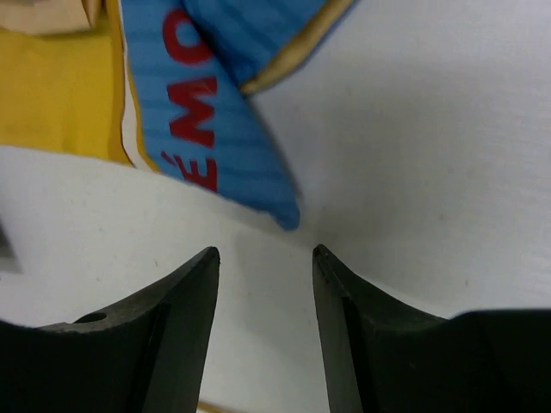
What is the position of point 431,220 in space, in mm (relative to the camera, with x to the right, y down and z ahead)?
(56, 4, 123)

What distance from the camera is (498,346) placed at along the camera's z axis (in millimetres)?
31

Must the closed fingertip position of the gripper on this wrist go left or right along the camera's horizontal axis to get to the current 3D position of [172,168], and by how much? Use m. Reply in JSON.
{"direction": "left", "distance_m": 0.044}

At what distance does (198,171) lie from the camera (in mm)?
152

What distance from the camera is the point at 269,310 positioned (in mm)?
177

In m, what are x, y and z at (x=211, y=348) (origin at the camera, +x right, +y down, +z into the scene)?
(-0.041, 0.087, 0.211)

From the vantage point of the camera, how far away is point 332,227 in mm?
143

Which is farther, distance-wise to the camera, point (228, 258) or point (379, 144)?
point (228, 258)

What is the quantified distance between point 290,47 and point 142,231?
0.135 m

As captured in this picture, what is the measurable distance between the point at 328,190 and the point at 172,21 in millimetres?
90

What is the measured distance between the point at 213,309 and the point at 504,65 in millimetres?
127

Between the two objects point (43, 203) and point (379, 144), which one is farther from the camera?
point (43, 203)

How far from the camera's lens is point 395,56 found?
0.109 meters

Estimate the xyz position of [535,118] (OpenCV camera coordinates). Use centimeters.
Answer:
(7.6, -2.7, 9.9)

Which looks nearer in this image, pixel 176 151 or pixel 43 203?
pixel 176 151

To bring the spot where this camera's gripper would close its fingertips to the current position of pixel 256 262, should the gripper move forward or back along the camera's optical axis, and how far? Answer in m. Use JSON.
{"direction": "forward", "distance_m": 0.020}

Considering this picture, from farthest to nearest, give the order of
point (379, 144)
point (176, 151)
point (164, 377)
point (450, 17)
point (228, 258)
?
point (228, 258), point (176, 151), point (379, 144), point (450, 17), point (164, 377)

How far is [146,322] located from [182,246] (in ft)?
0.395

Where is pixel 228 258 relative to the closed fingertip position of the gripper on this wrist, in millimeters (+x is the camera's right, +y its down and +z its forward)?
(-20, 6, 28)

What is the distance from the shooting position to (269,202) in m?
0.141

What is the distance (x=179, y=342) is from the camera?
0.291ft

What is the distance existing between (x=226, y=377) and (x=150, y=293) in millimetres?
150

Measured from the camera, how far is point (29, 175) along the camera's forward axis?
0.233 meters

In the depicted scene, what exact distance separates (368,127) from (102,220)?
0.569 ft

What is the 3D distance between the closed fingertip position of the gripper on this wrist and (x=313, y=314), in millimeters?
42

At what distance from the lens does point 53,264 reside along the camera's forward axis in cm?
26.3

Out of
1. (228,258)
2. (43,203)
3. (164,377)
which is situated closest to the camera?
(164,377)
